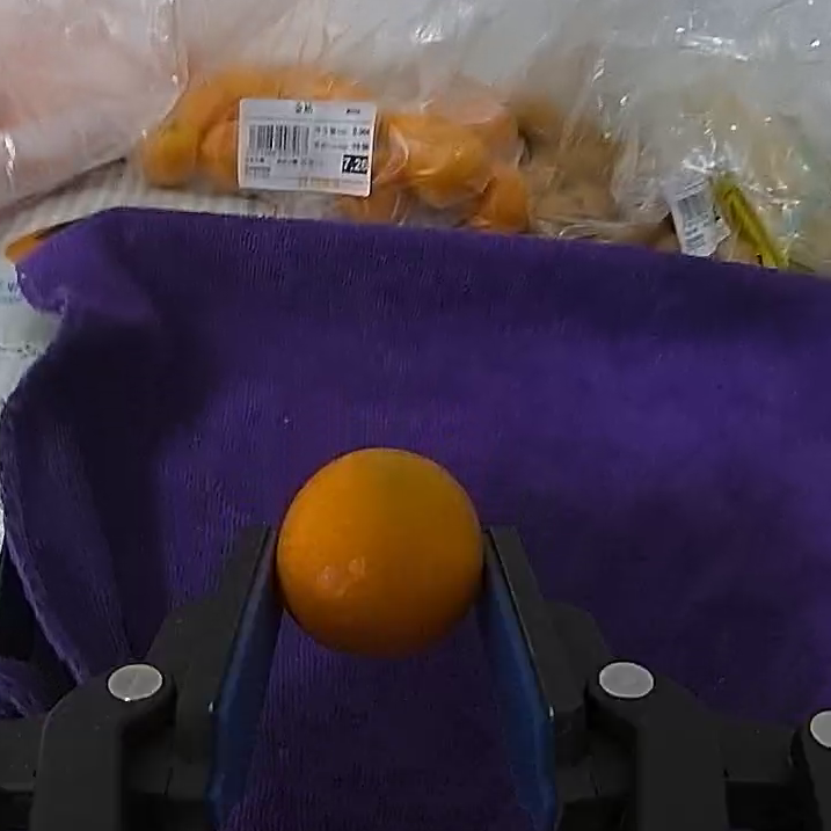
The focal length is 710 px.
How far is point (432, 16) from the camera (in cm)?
22.2
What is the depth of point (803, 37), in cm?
19.5
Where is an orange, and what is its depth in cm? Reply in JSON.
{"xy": [378, 542], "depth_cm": 9.9}
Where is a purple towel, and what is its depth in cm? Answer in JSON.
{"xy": [758, 469], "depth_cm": 21.6}
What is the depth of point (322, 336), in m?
0.222
